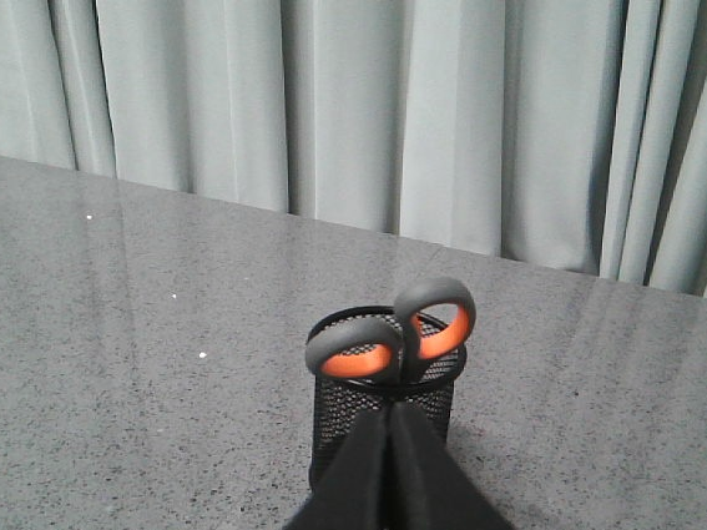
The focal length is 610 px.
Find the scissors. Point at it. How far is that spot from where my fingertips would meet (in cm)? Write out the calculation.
Where the fingertips would meet: at (395, 452), depth: about 11.7 cm
Scissors: at (384, 356), depth: about 29.2 cm
Forward = object depth - fingertip depth = 29.2 - 11.7 = 17.5 cm
Right of the fingertips: about -0.4 cm
Down from the fingertips: about 0.2 cm
Distance = sqrt(forward^2 + right^2 + down^2) = sqrt(17.5^2 + (-0.4)^2 + 0.2^2) = 17.5 cm
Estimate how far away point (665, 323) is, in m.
0.598
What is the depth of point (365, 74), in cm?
70.2
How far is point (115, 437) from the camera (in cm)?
38.7
